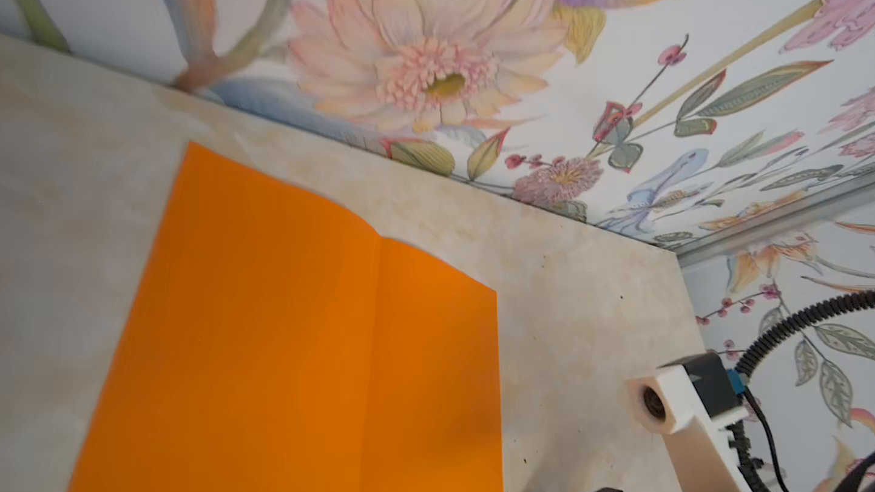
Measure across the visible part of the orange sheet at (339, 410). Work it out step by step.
True span ≈ 20.3 cm
Opposite edges: (96, 409), (499, 411)
Span in pixels = √((499 − 96)² + (411 − 409)²) = 403 px
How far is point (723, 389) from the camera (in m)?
0.224
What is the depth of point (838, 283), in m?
0.603
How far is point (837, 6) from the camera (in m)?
0.235
